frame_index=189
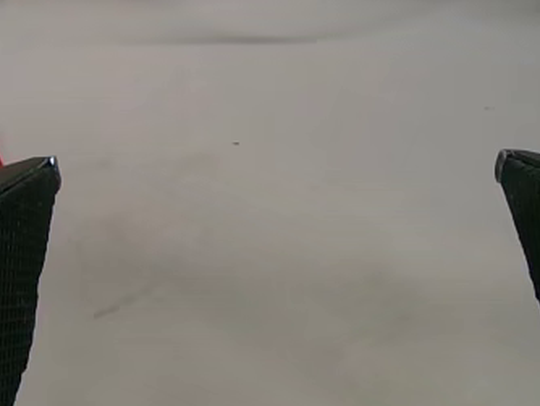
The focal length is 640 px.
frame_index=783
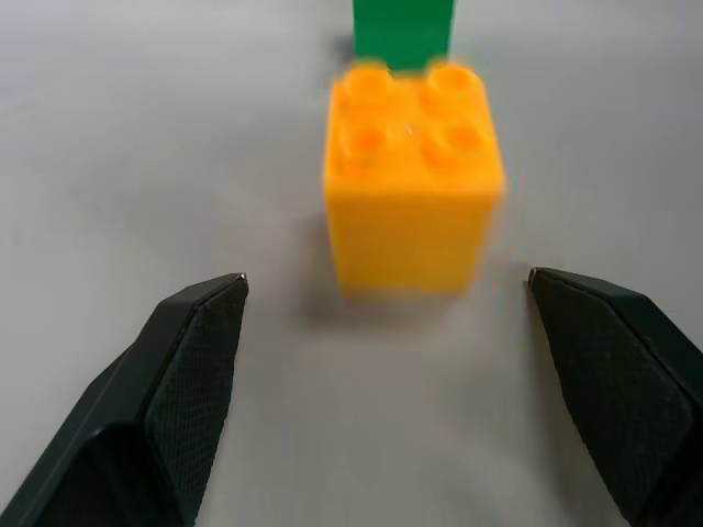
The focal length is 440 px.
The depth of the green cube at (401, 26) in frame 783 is 13 cm.
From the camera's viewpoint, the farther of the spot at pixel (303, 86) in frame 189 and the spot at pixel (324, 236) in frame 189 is the spot at pixel (303, 86) in frame 189.
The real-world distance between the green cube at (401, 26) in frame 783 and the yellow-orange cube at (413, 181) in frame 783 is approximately 8 cm.
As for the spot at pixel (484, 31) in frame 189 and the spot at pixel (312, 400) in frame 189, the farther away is the spot at pixel (484, 31) in frame 189.
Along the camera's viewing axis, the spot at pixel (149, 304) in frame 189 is 20 cm out.
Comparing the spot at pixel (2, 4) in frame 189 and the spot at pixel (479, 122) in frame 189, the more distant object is the spot at pixel (2, 4) in frame 189.
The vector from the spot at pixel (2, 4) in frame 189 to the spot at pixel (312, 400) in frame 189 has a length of 37 cm.
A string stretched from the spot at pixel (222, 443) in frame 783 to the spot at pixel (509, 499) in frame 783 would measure 5 cm.
